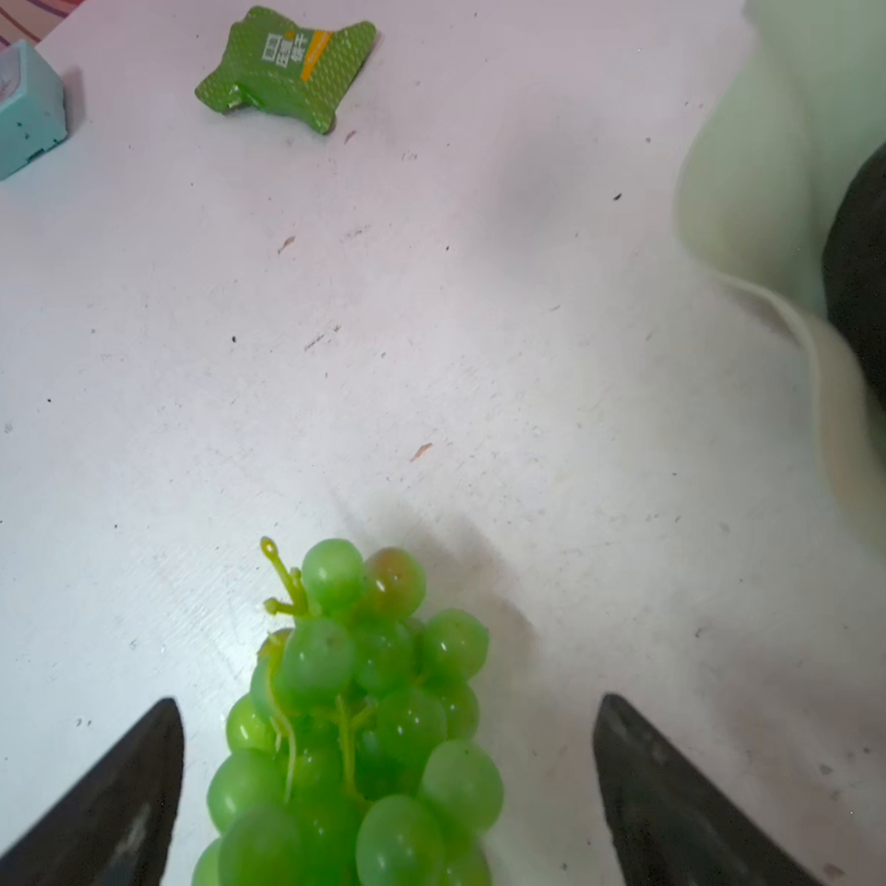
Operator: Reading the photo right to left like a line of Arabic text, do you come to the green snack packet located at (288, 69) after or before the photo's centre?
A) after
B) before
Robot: A
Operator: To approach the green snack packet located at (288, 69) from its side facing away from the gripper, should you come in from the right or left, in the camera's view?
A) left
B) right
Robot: A
